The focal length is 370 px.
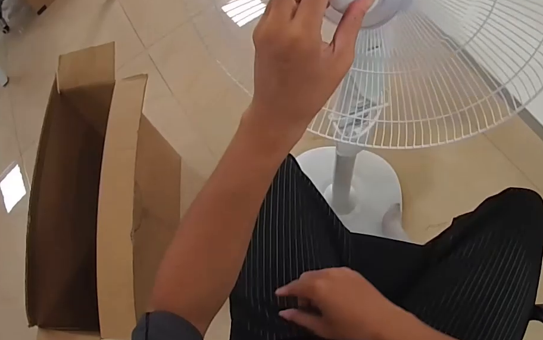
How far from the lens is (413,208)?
1189 millimetres

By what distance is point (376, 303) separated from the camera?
37.1cm

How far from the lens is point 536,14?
274mm

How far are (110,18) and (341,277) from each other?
1.976 meters

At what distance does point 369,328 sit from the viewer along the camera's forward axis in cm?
35.6

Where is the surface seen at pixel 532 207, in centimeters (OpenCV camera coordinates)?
(48.9, 8.6, 57.0)

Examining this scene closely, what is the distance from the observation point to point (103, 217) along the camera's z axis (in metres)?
0.758

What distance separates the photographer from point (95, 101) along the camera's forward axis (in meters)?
0.913

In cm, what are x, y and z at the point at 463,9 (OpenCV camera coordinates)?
(20.1, -17.4, 32.6)

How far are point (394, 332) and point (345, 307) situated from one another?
0.197ft

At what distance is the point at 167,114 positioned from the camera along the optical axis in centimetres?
150.4

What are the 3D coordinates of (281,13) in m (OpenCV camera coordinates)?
(0.004, -0.110, 0.244)

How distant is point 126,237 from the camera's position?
73.0 centimetres

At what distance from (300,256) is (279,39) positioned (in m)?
0.409

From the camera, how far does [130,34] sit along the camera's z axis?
5.618 ft
